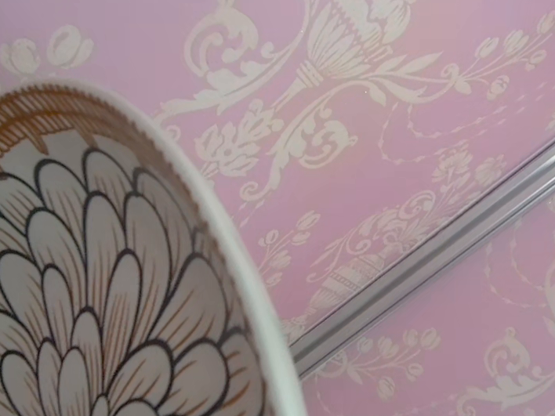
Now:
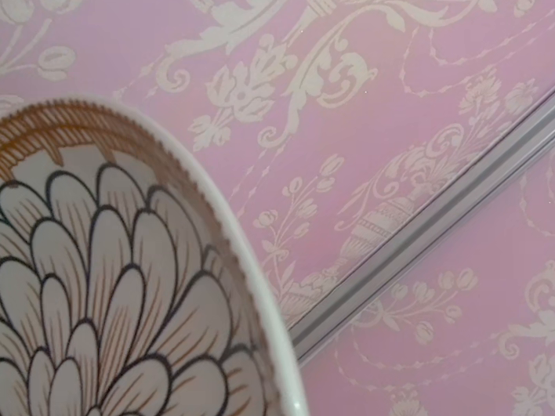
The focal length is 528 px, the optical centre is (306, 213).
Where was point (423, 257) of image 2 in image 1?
[390, 313]
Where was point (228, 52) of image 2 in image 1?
[219, 113]
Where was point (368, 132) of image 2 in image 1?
[345, 193]
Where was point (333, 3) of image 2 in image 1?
[321, 76]
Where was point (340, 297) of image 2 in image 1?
[307, 346]
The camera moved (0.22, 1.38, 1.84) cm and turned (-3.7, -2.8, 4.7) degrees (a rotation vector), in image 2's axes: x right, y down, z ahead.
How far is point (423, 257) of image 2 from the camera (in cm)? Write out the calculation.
In image 1: (390, 313)
Lens distortion: small, but non-square pixels can throw off triangulation
Estimated depth ≈ 63.2 cm
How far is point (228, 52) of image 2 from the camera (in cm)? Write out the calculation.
In image 1: (219, 113)
Lens distortion: small, but non-square pixels can throw off triangulation
Estimated depth ≈ 33.7 cm
